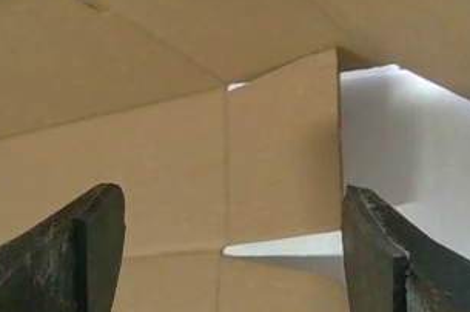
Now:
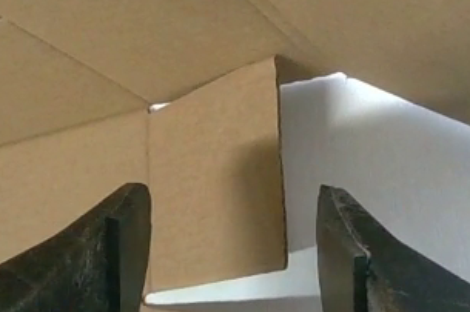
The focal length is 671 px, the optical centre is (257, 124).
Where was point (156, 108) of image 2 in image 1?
[233, 87]
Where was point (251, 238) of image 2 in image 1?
[313, 203]
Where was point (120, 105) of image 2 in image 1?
[203, 83]
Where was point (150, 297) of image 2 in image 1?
[227, 249]
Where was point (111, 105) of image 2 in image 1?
[202, 87]
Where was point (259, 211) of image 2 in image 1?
[326, 178]
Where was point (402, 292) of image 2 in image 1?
on the gripper
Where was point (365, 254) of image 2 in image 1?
on the gripper
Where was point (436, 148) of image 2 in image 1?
out of view
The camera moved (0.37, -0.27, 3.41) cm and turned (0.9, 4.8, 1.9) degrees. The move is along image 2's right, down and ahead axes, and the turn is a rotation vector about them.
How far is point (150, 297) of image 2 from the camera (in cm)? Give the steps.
Match in image 1: (227, 249)
Lens distortion: small
Without the rotation = (227, 249) rotated by (-0.9, -4.8, -1.9) degrees = (175, 263)
Disparity in y = 263 - 297 = -34 px
Pixels from centre = 263 - 124 = 139 px
Depth = (focal length × move down - pixels from centre × move ahead) / disparity = (671 × (-0.27) - 139 × 3.41) / (-34) = (-181.17 - 473.99) / (-34) = -655.16 / (-34) = 19.3 cm
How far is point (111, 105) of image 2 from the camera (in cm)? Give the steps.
Match in image 1: (202, 87)
Lens distortion: small
Without the rotation = (202, 87) rotated by (-0.9, -4.8, -1.9) degrees = (144, 100)
Disparity in x = 144 - 111 = 33 px
Pixels from centre = 144 - 257 = -113 px
Depth = (focal length × move right - pixels from centre × move ahead) / disparity = (671 × 0.37 - (-113) × 3.41) / 33 = (248.27 - (-385.33)) / 33 = 633.6 / 33 = 19.2 cm
